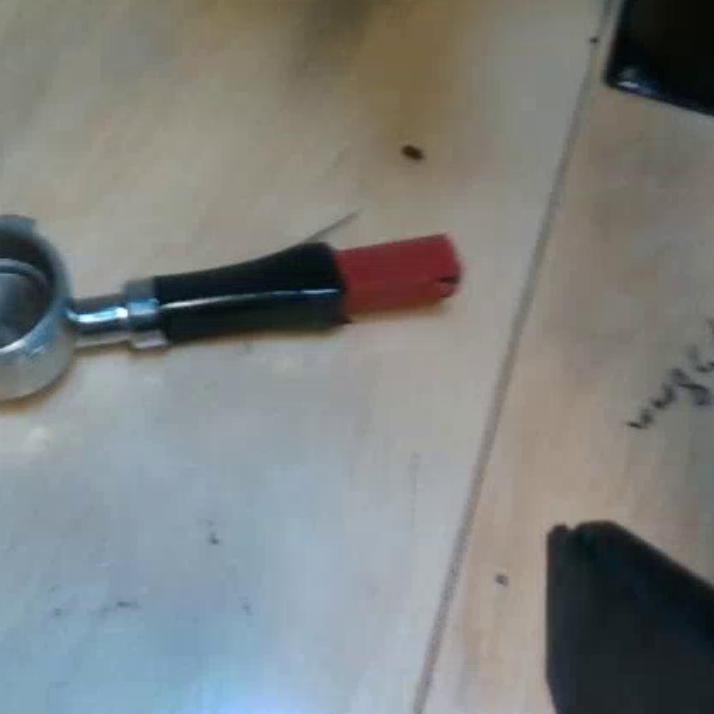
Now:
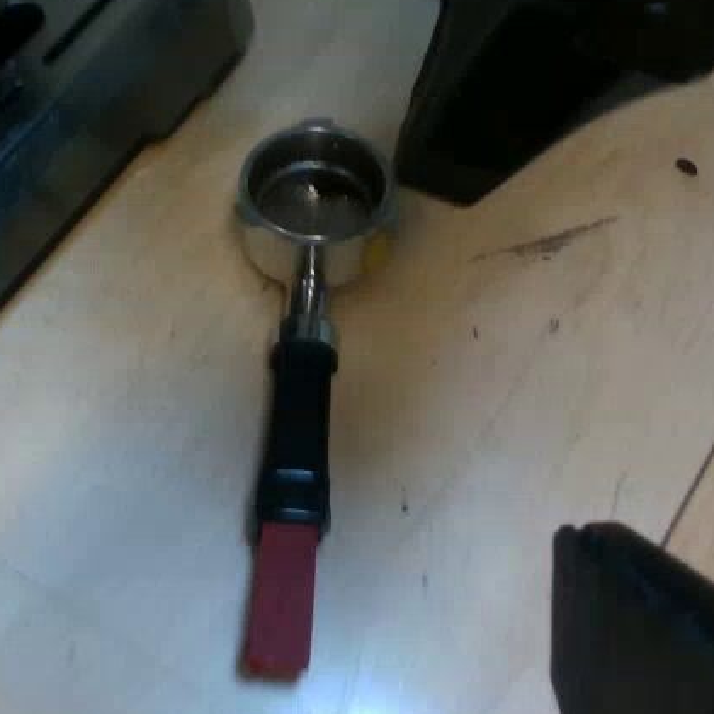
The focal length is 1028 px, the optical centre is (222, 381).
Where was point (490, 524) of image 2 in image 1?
[299, 537]
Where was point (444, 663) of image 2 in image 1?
[282, 691]
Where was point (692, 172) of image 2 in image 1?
[418, 157]
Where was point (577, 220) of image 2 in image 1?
[321, 221]
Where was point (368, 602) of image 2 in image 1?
[194, 648]
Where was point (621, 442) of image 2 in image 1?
[406, 427]
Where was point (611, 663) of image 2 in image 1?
on the gripper
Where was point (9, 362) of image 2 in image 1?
out of view
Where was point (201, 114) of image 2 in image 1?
out of view
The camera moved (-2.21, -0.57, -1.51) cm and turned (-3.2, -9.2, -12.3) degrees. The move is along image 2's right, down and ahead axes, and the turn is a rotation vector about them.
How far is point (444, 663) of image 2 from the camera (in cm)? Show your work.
Match in image 1: (282, 691)
Lens distortion: small
With the camera's turn undone = (282, 691) rotated by (3.2, 9.2, 12.3) degrees = (385, 658)
Parallax in x = 385 - 444 = -59 px
Pixels from centre = 385 - 222 = 163 px
Depth = (focal length * move right - pixels from centre * move ahead) / parallax = (1028 * (-2.21) - 163 * (-1.51)) / (-59) = (-2271.88 - (-246.13)) / (-59) = -2025.75 / (-59) = 34.3 cm
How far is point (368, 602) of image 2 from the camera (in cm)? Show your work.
Match in image 1: (194, 648)
Lens distortion: small
With the camera's turn undone = (194, 648) rotated by (3.2, 9.2, 12.3) degrees = (308, 594)
Parallax in x = 308 - 368 = -60 px
Pixels from centre = 308 - 222 = 86 px
Depth = (focal length * move right - pixels from centre * move ahead) / parallax = (1028 * (-2.21) - 86 * (-1.51)) / (-60) = (-2271.88 - (-129.86)) / (-60) = -2142.02 / (-60) = 35.7 cm
